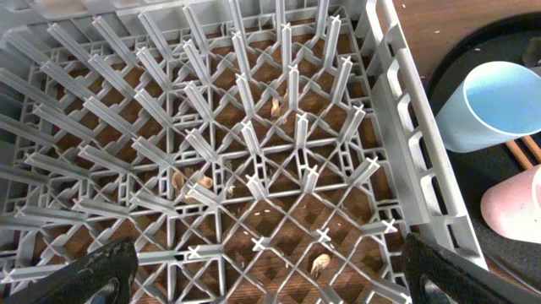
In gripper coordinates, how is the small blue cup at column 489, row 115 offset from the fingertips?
Right by 24.0 cm, down by 2.2 cm and forward by 21.7 cm

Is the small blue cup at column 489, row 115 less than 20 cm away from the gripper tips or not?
No

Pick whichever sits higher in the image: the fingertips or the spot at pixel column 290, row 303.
The fingertips

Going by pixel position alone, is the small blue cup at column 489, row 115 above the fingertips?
Yes

